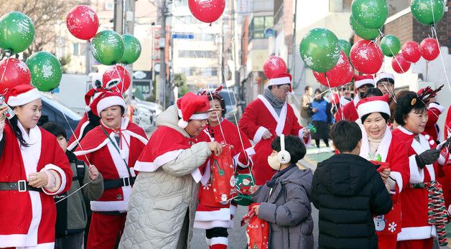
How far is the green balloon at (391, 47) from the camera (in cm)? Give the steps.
Edges: (390, 34), (390, 57)
True span ≈ 32.9 cm
Span in the image = 57 - 34 = 23 px
Focal length ≈ 770 px
Depth = focal length × true span / span in the image = 770 × 32.9 / 23 = 1101.4 cm
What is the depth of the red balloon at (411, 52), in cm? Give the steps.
Edges: (411, 41), (411, 63)
True span ≈ 32.1 cm
Span in the image = 63 - 41 = 22 px
Depth = focal length × true span / span in the image = 770 × 32.1 / 22 = 1123.5 cm
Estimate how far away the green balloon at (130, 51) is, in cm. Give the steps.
Edges: (129, 34), (129, 64)
True span ≈ 39.5 cm
Span in the image = 64 - 34 = 30 px
Depth = focal length × true span / span in the image = 770 × 39.5 / 30 = 1013.8 cm
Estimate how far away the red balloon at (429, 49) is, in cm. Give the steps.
Edges: (429, 37), (429, 61)
True span ≈ 34.2 cm
Span in the image = 61 - 37 = 24 px
Depth = focal length × true span / span in the image = 770 × 34.2 / 24 = 1097.3 cm
